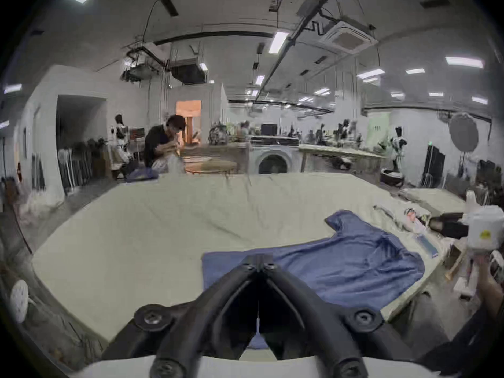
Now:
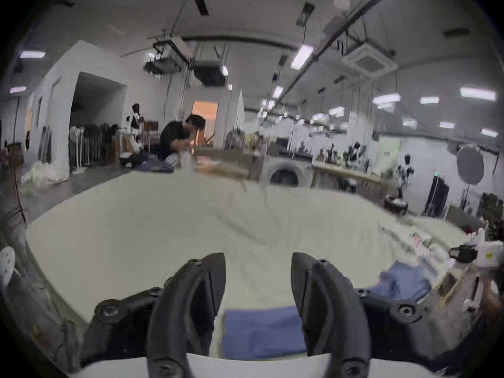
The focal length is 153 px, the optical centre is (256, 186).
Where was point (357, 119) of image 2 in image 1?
[343, 97]
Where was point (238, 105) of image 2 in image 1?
[221, 99]
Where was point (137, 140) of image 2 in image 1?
[125, 150]
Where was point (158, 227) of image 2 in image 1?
[143, 236]
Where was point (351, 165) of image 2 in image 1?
[342, 143]
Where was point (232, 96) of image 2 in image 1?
[213, 90]
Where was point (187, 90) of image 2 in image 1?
[167, 92]
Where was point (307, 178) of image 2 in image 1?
[296, 162]
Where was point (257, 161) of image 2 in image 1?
[244, 152]
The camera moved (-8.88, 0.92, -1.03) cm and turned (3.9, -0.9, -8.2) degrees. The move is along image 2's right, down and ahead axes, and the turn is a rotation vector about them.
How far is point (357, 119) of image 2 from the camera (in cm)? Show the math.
Match in image 1: (343, 97)
Lens distortion: too large to triangulate
Estimated depth ≈ 548.6 cm
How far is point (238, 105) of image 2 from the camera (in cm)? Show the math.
Match in image 1: (221, 99)
Lens distortion: too large to triangulate
Estimated depth ≈ 592.2 cm
